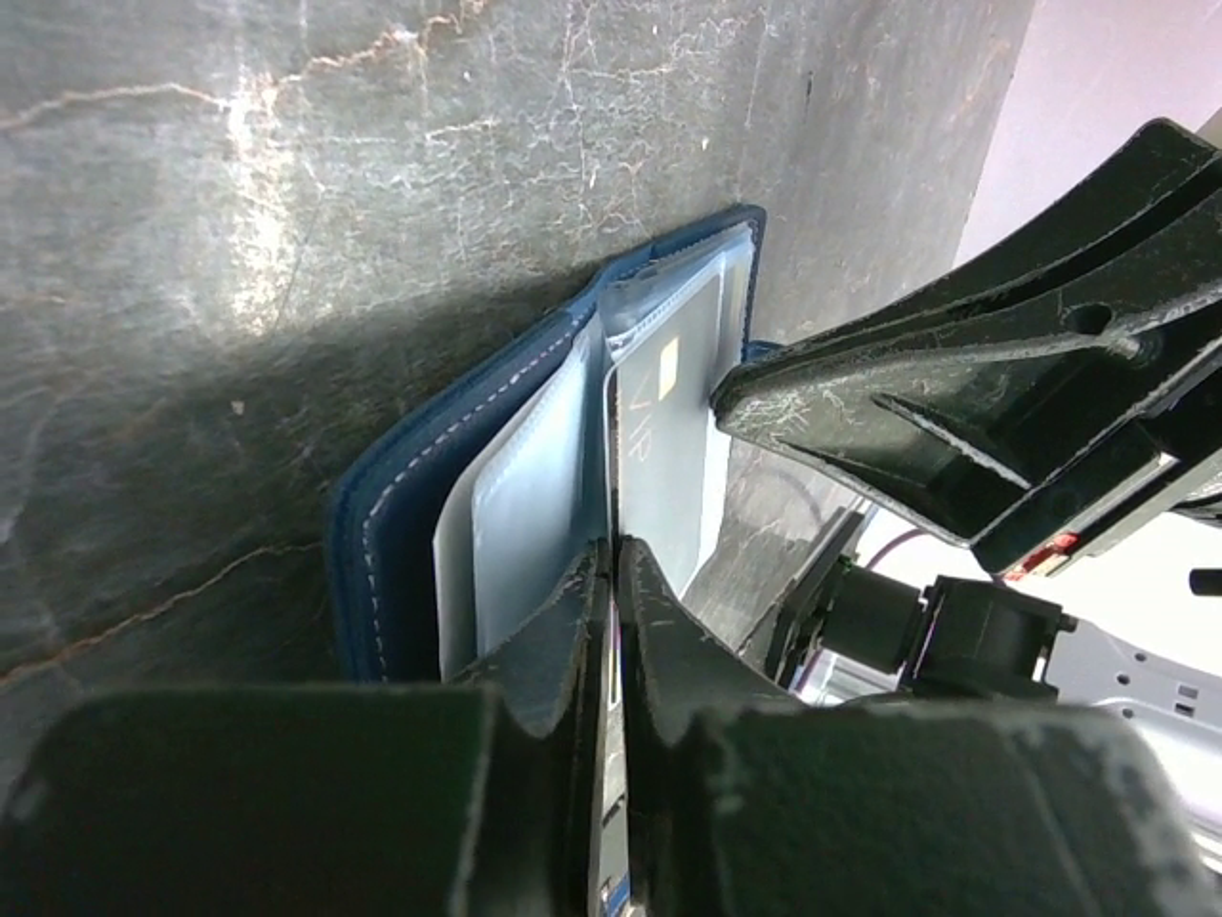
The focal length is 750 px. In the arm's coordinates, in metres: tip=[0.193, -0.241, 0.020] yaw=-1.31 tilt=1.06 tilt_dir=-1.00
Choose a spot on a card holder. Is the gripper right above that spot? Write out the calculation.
Card holder: at (388, 501)
Spot straight below the gripper: (547, 534)
Error right in the picture ≈ -0.048 m
Error up in the picture ≈ 0.045 m
Picture right, in the arm's axes = (cos(yaw), sin(yaw)) = (cos(-1.31), sin(-1.31)) = (0.258, -0.966)
Picture up, in the arm's axes = (-sin(yaw), cos(yaw)) = (0.966, 0.258)
Move = error right * picture right + error up * picture up = -0.048 * (0.258, -0.966) + 0.045 * (0.966, 0.258) = (0.031, 0.058) m
Goal = tip + move = (0.193, -0.241) + (0.031, 0.058) = (0.224, -0.183) m
Distance to move = sqrt(0.031^2 + 0.058^2) = 0.066 m
Lined up (within 0.02 m)? 0.066 >= 0.02, so no
